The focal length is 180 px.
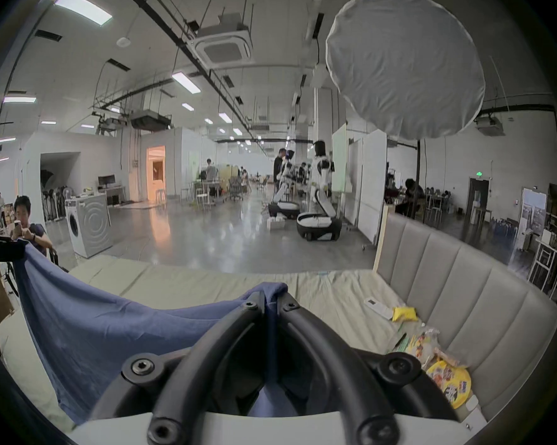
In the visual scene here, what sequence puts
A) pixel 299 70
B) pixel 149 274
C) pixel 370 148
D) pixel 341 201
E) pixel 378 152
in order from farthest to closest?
pixel 299 70
pixel 341 201
pixel 370 148
pixel 378 152
pixel 149 274

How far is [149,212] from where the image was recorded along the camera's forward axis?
4389 mm

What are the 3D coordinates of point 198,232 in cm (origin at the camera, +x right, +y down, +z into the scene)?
(-147.3, 19.0, 307.6)

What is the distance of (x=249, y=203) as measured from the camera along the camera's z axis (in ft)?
18.149

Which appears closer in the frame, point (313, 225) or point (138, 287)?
point (138, 287)

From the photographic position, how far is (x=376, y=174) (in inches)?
94.02

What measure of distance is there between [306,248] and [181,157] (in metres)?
5.901

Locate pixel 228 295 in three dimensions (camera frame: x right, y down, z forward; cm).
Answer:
(-22.3, 33.0, 73.5)

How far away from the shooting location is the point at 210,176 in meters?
5.576

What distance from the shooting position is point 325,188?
2.544 metres

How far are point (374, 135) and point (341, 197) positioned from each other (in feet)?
5.848

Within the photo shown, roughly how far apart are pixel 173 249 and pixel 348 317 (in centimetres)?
247.6

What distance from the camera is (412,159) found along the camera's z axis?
20.547 ft

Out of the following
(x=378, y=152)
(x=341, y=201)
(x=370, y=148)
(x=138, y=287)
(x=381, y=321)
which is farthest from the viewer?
(x=341, y=201)

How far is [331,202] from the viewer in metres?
2.789

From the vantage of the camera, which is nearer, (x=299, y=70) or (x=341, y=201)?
(x=341, y=201)

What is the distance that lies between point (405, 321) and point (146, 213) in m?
5.737

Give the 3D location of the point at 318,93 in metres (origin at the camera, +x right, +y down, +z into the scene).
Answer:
(1.335, -4.184, 4.745)

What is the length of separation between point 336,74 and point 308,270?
178.8 centimetres

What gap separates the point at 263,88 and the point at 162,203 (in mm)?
5702

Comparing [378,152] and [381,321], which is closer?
[381,321]

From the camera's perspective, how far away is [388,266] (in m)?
0.813

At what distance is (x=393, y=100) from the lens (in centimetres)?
64.2
